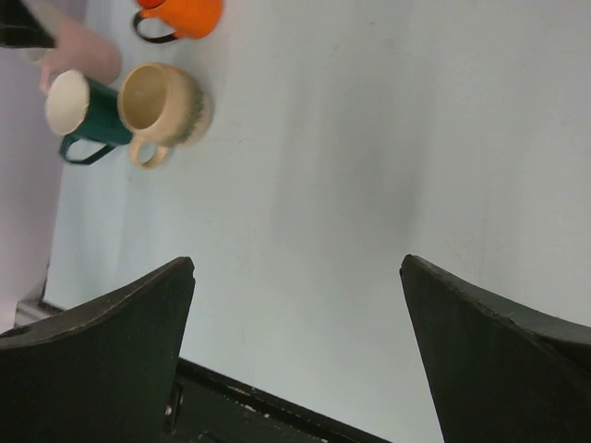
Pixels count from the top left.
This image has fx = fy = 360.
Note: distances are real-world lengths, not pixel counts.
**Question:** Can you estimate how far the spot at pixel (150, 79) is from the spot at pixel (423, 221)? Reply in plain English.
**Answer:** Looks like 37.4 centimeters.

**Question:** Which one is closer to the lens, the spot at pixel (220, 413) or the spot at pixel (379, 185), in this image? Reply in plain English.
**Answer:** The spot at pixel (379, 185), by the look of it.

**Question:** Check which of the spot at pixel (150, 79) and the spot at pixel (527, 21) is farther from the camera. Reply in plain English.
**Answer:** The spot at pixel (150, 79) is the more distant one.

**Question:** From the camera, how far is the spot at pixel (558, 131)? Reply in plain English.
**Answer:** I'd estimate 33.0 centimeters.

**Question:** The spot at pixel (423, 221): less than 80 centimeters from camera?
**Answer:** Yep.

